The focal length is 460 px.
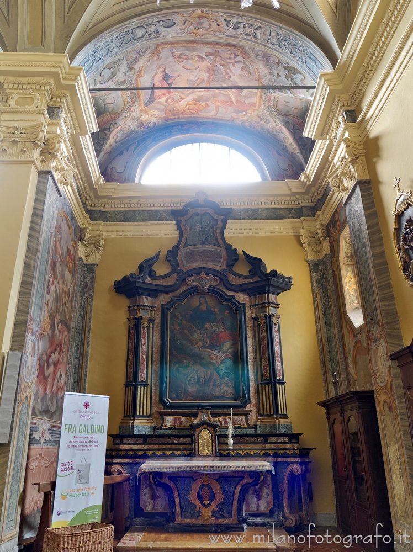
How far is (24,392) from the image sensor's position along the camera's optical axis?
232 inches

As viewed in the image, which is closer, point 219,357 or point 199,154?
point 219,357

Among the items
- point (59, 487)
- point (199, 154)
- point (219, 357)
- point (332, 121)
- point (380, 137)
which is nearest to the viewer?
point (59, 487)

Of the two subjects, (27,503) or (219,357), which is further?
(219,357)

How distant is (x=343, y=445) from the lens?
24.8ft

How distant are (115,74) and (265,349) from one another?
21.3ft

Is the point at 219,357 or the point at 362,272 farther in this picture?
the point at 219,357

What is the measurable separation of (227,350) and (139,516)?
135 inches

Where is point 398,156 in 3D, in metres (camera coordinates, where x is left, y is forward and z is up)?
(-2.49, 5.93, 1.55)

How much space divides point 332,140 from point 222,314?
13.3 ft

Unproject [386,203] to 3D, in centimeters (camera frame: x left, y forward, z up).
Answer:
(-249, 631, 100)

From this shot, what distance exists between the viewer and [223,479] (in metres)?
7.48

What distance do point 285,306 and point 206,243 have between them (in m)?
2.20

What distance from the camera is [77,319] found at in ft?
30.6

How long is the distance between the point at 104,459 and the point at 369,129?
6.03 meters

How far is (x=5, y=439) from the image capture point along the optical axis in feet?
17.6

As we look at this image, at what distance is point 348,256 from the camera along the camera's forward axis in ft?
29.5

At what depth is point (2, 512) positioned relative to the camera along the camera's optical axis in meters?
5.23

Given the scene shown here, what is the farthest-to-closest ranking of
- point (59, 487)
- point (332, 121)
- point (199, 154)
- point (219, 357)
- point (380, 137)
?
point (199, 154), point (219, 357), point (332, 121), point (380, 137), point (59, 487)

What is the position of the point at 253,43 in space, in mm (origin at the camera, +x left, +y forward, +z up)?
(-942, 9227, 4700)

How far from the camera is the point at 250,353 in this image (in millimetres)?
9398

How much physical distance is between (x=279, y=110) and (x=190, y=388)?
6559mm

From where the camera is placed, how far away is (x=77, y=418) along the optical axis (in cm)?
565
